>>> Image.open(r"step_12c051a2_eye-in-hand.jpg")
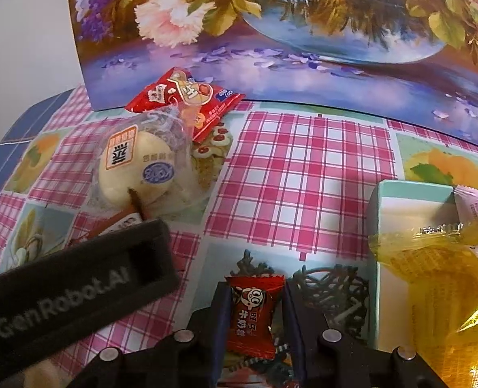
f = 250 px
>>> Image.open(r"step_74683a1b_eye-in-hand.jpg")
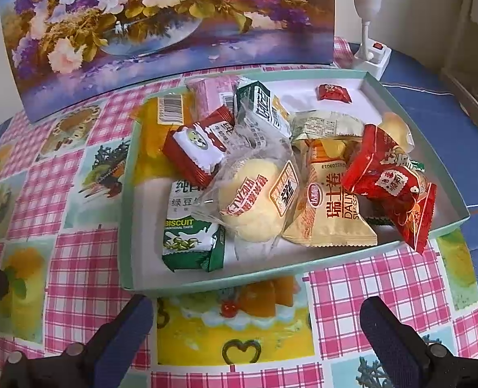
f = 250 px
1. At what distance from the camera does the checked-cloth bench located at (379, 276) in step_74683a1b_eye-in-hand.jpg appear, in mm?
around 162 mm
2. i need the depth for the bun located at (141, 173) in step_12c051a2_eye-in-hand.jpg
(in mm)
around 142 mm
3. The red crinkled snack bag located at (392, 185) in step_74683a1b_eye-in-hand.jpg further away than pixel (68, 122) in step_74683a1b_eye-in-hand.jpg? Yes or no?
no
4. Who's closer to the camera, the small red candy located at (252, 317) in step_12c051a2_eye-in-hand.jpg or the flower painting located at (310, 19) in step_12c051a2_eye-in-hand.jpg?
the small red candy
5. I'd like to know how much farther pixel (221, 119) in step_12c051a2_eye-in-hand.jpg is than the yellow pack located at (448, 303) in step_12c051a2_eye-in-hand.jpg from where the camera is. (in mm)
around 156 mm
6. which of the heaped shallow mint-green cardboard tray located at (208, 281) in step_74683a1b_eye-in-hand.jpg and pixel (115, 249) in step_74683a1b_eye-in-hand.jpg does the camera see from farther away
pixel (115, 249) in step_74683a1b_eye-in-hand.jpg
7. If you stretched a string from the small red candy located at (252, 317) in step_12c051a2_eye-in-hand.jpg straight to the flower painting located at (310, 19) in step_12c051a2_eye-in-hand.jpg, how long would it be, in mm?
around 212 mm
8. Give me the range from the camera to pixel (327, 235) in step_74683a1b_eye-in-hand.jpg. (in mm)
around 163 mm
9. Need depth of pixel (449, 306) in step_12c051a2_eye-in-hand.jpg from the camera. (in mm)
around 56 mm
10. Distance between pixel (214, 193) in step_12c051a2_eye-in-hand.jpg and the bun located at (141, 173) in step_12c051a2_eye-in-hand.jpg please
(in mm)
around 52 mm
